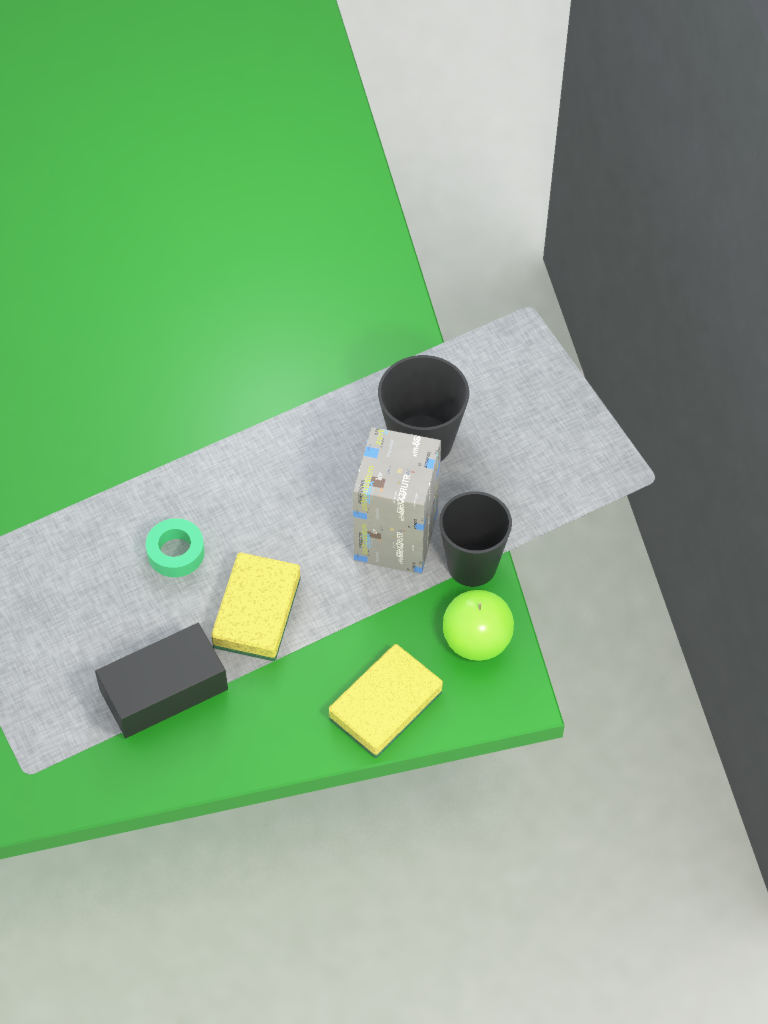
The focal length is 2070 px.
(1) Estimate depth: the sponge at column 256, row 606.
Solution: About 6.5 feet.
(2) Determine the distance from the sponge at column 256, row 606 to the box at column 396, row 500.
Solution: About 0.6 feet.
(3) Estimate how far from the lens the box at column 396, row 500 is.
Solution: About 6.3 feet.
